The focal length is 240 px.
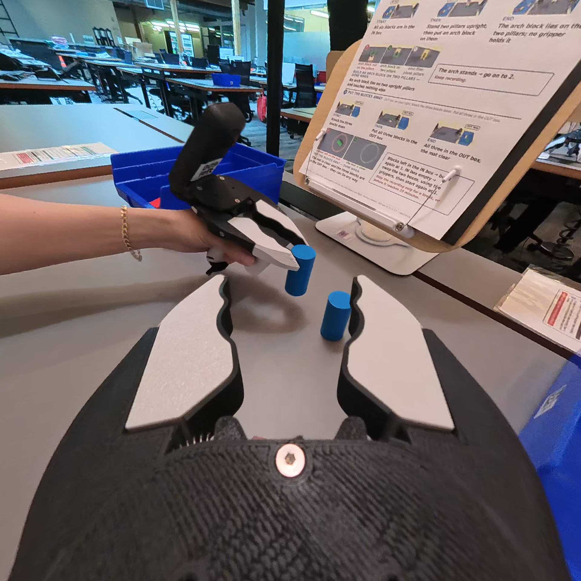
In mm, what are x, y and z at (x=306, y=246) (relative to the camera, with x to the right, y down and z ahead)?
(19, -53, 291)

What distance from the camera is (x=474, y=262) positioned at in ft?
1.543

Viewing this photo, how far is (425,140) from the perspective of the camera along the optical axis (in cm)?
32.5

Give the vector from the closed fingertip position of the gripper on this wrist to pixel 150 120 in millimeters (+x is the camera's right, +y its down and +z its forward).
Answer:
(-669, -804, 1022)

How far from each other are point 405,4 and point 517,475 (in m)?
0.540

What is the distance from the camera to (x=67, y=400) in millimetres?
235

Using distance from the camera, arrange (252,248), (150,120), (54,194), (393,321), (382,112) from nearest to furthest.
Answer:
1. (393,321)
2. (252,248)
3. (382,112)
4. (54,194)
5. (150,120)

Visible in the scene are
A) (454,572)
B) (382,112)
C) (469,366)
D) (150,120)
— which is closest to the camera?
(454,572)

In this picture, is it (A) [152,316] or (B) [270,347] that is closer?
(B) [270,347]

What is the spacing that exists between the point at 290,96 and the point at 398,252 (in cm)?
533.5

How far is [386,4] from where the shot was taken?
0.361 m

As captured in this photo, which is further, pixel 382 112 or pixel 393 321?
pixel 382 112

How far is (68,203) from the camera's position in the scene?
52.9 cm

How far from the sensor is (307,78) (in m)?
3.837

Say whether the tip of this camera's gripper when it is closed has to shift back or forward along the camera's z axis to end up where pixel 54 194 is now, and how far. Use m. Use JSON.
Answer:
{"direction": "forward", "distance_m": 0.408}

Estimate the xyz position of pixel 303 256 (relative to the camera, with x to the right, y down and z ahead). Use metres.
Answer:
(0.015, -0.038, 0.278)

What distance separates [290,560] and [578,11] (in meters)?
0.467

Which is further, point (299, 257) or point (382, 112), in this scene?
point (382, 112)

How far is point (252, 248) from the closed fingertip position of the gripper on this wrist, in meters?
0.132

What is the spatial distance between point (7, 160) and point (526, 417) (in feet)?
3.780

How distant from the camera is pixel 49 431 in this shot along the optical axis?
8.44 inches

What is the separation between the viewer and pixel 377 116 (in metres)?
0.368

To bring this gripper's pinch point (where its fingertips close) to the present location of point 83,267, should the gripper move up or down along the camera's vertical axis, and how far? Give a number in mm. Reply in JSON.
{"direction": "up", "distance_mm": 29}

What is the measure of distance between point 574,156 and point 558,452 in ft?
5.745

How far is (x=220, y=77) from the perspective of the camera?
2907 mm

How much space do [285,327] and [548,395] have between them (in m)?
0.294

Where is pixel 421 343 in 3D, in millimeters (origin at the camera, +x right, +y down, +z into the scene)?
(45, 18, 83)
